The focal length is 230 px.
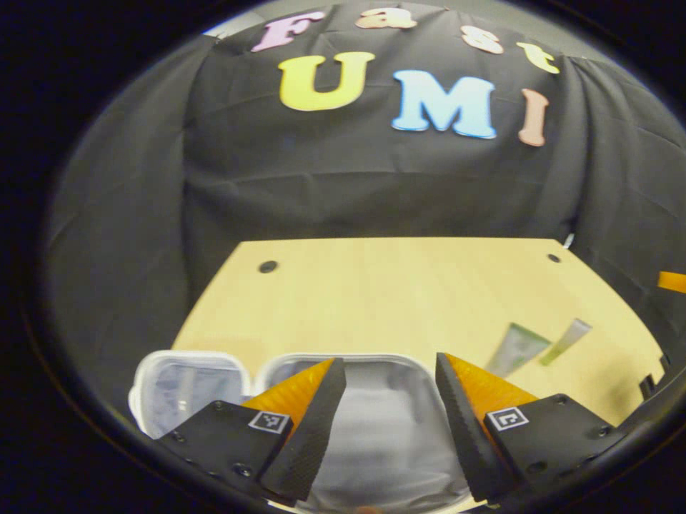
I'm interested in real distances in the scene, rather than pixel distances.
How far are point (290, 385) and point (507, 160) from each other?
3.852 ft

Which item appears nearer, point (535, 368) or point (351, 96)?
point (535, 368)

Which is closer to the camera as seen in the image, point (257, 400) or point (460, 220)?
point (257, 400)

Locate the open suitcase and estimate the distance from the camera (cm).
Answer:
(373, 427), 23.4 cm

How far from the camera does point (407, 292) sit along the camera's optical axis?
1.703ft

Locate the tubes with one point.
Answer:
(517, 348)

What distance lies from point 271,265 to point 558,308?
2.667 ft

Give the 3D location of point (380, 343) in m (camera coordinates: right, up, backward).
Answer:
(0.065, -0.185, -0.399)

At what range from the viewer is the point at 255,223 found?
1003 mm

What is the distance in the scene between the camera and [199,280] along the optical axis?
1.15 meters

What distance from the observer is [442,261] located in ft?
2.05

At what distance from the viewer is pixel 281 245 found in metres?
0.75

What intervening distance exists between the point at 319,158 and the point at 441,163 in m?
0.51

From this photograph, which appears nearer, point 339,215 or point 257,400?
point 257,400

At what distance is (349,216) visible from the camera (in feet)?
3.18

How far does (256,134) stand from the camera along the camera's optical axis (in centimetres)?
82.1

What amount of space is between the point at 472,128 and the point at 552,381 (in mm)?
1067

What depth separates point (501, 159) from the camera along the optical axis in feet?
2.52

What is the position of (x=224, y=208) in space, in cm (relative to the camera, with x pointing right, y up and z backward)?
(-58.5, 26.4, -98.7)
